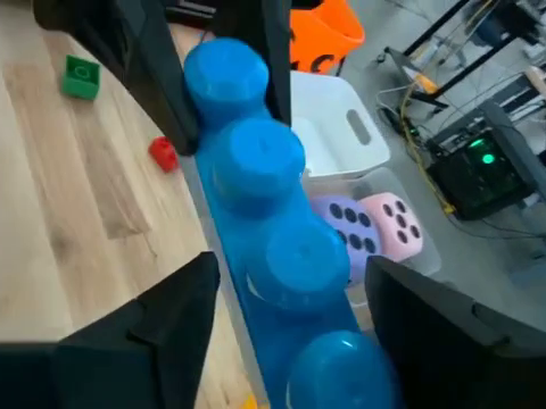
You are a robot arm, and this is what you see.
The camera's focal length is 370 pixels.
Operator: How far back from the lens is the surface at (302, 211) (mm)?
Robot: 110 mm
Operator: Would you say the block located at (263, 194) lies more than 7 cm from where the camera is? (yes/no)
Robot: yes
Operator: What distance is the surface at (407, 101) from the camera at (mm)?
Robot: 3244 mm
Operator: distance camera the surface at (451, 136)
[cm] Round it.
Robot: 302 cm
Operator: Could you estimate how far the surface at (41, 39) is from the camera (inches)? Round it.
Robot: 14 in
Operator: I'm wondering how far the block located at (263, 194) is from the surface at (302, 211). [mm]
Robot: 14 mm
